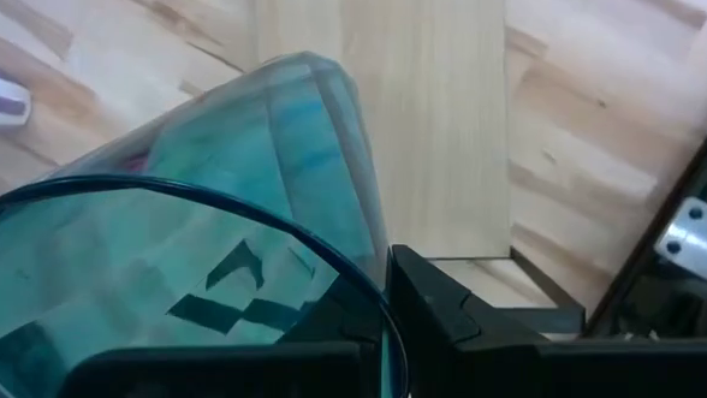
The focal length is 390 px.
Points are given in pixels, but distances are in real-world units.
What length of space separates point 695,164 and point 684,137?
23mm

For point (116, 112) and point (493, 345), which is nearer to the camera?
point (493, 345)

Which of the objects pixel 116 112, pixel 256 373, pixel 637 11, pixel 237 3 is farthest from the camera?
pixel 116 112

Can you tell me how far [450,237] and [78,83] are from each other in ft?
1.32

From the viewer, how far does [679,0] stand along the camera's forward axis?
301 millimetres

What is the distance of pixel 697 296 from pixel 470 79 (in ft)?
0.68

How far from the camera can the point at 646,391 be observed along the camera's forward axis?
3.7 cm

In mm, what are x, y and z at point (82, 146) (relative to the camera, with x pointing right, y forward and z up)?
(-282, 406, 55)

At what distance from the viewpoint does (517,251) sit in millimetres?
332

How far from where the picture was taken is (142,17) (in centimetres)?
38.6

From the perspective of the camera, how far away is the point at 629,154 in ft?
1.03

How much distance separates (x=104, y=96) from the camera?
39.9cm

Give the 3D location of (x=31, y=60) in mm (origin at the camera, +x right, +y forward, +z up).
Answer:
(-340, 411, 146)

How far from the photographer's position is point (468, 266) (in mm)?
340

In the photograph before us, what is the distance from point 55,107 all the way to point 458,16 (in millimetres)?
412

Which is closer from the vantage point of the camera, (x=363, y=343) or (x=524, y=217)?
(x=363, y=343)

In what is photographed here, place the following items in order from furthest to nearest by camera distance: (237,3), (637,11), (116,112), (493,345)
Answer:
(116,112) → (237,3) → (637,11) → (493,345)

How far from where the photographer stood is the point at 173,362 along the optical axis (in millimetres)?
35

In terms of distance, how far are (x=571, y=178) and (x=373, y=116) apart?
17.3 centimetres

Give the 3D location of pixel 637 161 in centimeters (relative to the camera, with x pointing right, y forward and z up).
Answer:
(23.1, 31.3, 3.0)

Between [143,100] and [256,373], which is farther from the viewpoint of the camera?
[143,100]

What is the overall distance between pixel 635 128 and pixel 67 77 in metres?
0.54

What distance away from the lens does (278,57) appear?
323 millimetres
